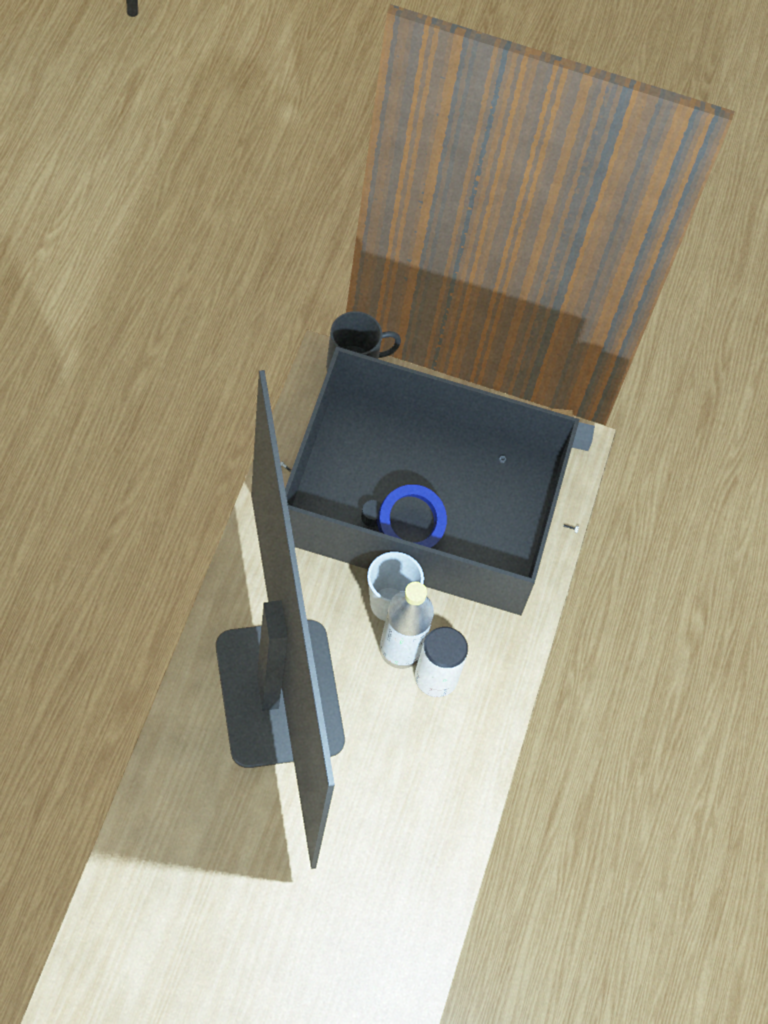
What depth does the camera see the monitor @ (x=283, y=665) at? (in meters) Round it. Number only.
2.4
Camera-to-cube @ (x=583, y=436) range? (in meters) Round it. Number only.
2.8
Would the can @ (x=441, y=661) be more than 1 meter from the camera in this shot?
yes
what is distance of the bottle @ (x=406, y=626) to the camera
(in meters) Round it. Number only.
2.5
Quick one: how much further out is pixel (x=448, y=272) than pixel (x=331, y=381)? (in meters) Round it. Number only.
0.5
